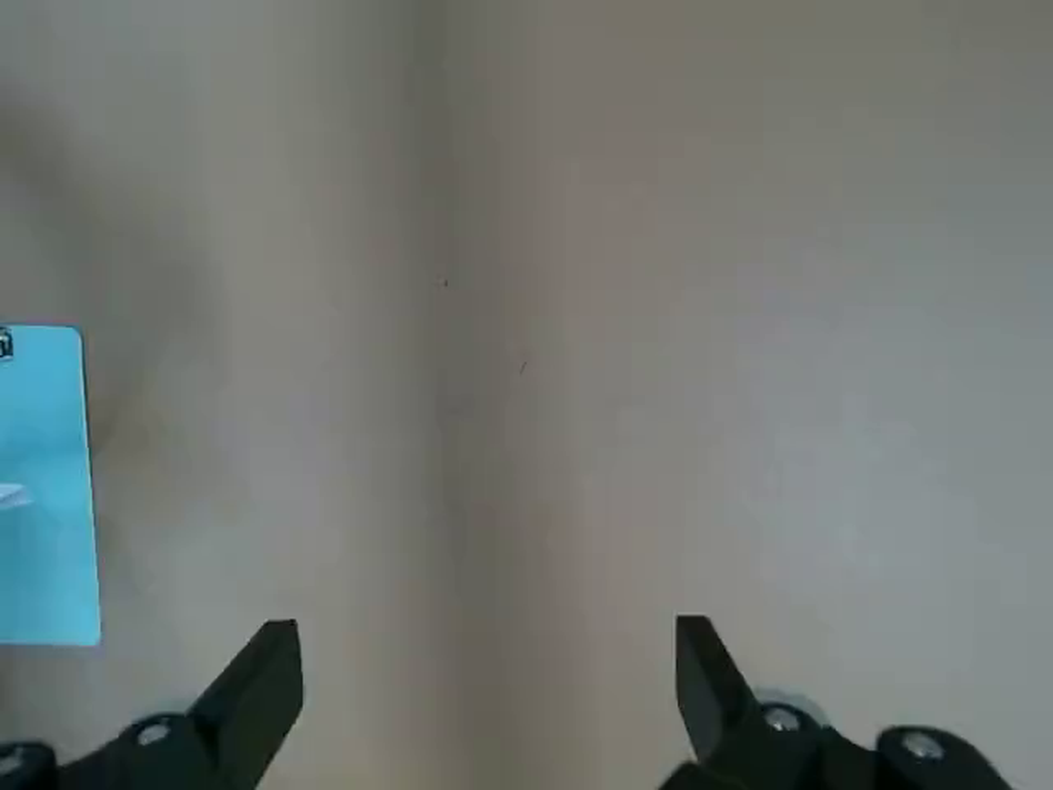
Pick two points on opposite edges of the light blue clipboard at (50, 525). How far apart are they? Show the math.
Actual span ≈ 30.2 cm
Edge pixels: (50, 326), (50, 642)
Span in pixels = 642 - 326 = 316 px
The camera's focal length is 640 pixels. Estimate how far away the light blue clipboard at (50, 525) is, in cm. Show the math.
Distance from the camera = focal length * actual span / span in pixels = 640 * 30.2 / 316 = 61.2 cm
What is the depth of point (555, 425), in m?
0.574
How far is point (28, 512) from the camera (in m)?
0.589
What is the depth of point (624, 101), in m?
0.540
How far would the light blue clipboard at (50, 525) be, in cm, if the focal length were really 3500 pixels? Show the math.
Distance from the camera = focal length * actual span / span in pixels = 3500 * 30.2 / 316 = 334.5 cm
